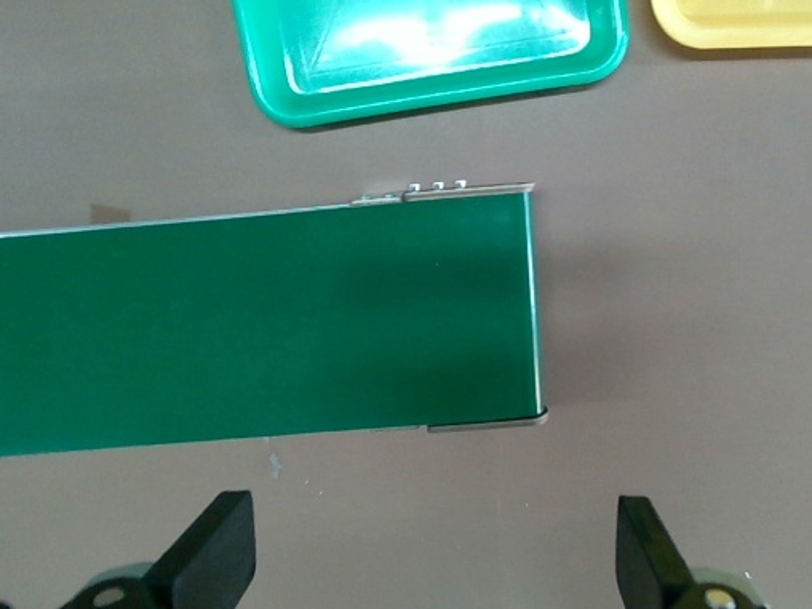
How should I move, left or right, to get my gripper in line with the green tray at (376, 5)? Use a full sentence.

To line up with the green tray at (376, 5), the gripper must shift left.

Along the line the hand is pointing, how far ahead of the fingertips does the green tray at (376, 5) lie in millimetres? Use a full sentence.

Measured along the approach axis, the fingertips are short of the green tray at (376, 5) by 283 mm.

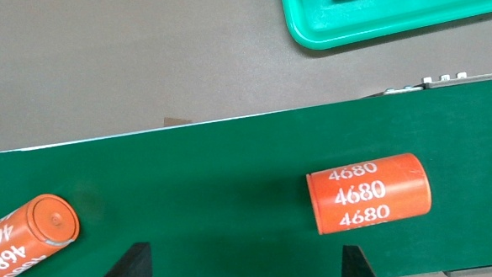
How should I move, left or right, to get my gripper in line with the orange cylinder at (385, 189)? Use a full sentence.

To line up with the orange cylinder at (385, 189), the gripper must shift right.

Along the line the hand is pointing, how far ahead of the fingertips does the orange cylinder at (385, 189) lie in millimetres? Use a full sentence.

Measured along the approach axis, the fingertips are short of the orange cylinder at (385, 189) by 53 mm.

